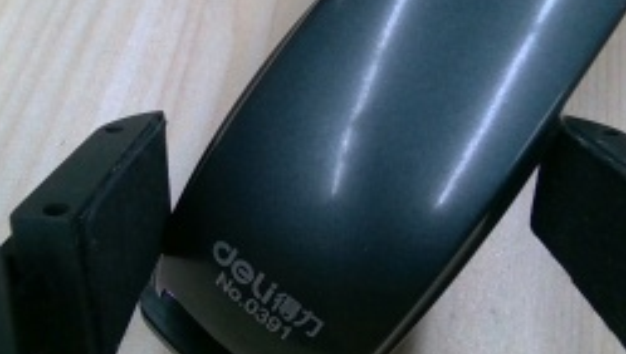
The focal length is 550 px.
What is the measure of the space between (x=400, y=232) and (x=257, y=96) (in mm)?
31

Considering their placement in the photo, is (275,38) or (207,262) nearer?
(207,262)

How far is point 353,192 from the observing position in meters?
0.089

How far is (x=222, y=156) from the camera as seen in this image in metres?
0.082

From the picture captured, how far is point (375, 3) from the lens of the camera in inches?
3.52

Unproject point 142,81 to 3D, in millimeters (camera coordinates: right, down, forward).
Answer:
(-47, -26, 148)

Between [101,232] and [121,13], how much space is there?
4.04 inches

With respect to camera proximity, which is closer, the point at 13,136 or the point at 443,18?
the point at 443,18

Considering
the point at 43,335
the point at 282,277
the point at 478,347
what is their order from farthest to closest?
the point at 478,347
the point at 282,277
the point at 43,335

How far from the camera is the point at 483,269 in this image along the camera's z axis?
13.9 cm

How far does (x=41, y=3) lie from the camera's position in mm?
154

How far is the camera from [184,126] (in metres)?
0.145

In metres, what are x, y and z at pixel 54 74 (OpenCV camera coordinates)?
(-0.070, -0.028, 0.147)

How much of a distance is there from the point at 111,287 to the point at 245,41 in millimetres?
96

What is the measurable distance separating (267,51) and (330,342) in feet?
0.294

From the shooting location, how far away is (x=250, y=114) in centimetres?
8.1

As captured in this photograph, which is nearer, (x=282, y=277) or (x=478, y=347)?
(x=282, y=277)

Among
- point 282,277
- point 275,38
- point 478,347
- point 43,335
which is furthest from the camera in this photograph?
point 275,38

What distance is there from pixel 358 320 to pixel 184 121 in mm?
78

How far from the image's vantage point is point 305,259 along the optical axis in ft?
0.297

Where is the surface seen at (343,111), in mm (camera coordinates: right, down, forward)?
(5, -11, 89)

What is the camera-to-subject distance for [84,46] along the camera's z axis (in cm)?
15.0
